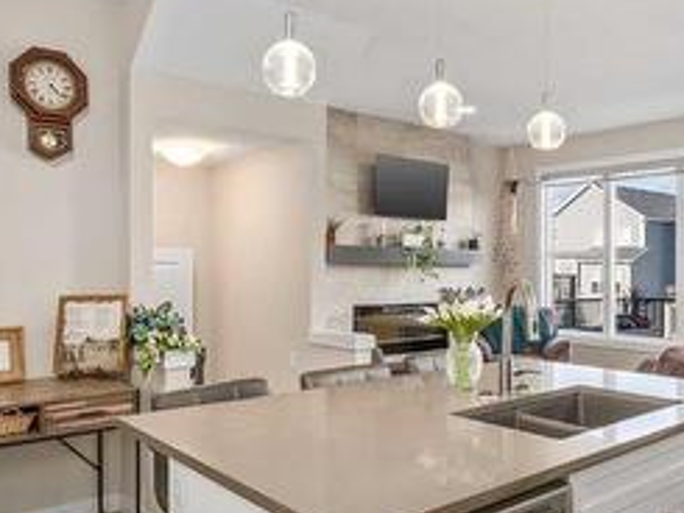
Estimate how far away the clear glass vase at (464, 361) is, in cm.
240.6
